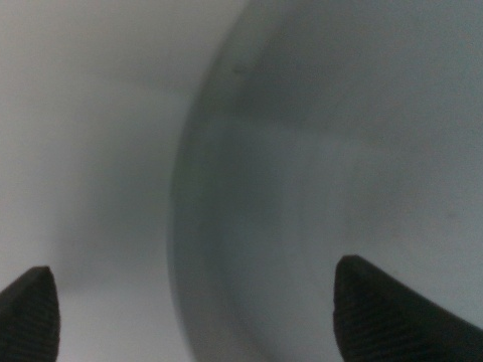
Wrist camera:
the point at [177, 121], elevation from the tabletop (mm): 0
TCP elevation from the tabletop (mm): 29
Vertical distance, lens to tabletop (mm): 139
